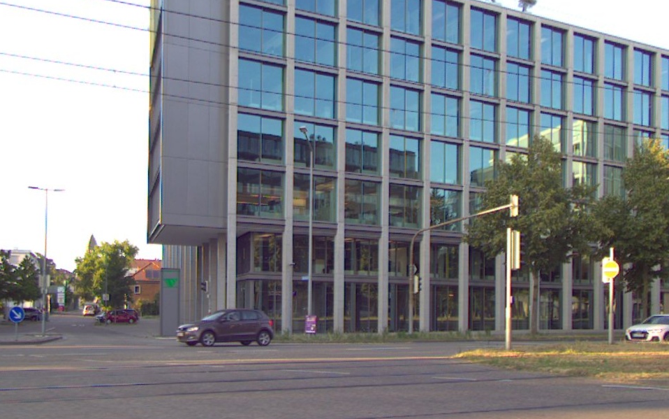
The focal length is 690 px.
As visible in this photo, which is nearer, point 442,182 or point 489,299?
point 442,182

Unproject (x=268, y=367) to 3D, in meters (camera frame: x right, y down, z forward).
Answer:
(-1.29, 2.97, 13.23)

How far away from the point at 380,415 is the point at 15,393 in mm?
4950

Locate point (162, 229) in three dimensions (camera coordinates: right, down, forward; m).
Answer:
(-12.43, 1.29, 48.67)

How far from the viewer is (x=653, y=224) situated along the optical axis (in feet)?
148

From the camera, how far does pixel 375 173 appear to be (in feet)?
167

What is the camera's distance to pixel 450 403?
925cm

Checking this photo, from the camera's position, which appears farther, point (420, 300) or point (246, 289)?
point (246, 289)

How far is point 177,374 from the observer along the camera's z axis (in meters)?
11.5

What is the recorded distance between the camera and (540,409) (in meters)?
9.12

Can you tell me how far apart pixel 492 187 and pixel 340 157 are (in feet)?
38.8

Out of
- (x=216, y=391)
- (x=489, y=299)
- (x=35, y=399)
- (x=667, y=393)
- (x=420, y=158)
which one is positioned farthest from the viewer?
(x=489, y=299)

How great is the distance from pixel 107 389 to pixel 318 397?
306 centimetres

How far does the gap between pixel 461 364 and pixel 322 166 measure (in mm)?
34480

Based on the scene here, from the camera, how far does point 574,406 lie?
9496mm

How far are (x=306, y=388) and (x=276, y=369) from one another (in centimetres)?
281

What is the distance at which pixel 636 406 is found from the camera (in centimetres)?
965

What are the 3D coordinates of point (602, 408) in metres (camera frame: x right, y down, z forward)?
(3.52, 2.54, 9.35)

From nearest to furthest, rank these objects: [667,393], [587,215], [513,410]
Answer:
[513,410] → [667,393] → [587,215]

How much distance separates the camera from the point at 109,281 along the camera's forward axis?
2722 inches

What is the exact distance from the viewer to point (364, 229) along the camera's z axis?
164 ft

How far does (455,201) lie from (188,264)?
2484 cm

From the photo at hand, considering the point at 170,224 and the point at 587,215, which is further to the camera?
the point at 170,224
